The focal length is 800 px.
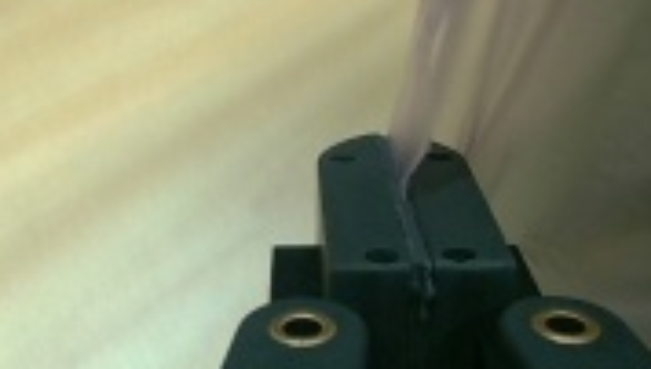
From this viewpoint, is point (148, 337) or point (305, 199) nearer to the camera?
point (148, 337)

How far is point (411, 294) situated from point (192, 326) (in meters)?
0.15

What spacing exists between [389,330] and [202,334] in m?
0.15

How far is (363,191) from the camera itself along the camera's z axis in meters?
0.11

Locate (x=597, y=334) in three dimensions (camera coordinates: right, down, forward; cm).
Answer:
(2.6, 1.4, 7.6)

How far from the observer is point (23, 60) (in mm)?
286

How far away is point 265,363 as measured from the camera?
71 mm

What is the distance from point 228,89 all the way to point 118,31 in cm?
5.1

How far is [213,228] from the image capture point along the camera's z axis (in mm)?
250

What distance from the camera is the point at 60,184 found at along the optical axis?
0.825 ft

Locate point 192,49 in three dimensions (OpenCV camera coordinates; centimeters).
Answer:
(-5.1, -5.2, 30.4)

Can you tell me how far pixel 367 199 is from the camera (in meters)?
0.10

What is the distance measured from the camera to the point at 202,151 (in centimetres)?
27.0

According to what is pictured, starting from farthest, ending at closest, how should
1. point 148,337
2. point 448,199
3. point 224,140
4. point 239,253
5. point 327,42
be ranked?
point 327,42 → point 224,140 → point 239,253 → point 148,337 → point 448,199

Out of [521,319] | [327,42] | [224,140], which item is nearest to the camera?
[521,319]

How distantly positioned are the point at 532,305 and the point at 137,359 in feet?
0.52

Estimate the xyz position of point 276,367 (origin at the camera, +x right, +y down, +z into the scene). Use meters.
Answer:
(-0.004, 0.016, 0.071)

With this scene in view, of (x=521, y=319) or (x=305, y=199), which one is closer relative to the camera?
(x=521, y=319)

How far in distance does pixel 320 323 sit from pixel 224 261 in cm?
16.8

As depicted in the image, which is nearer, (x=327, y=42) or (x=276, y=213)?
(x=276, y=213)

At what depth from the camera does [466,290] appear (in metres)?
0.09

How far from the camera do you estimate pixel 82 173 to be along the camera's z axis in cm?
25.6
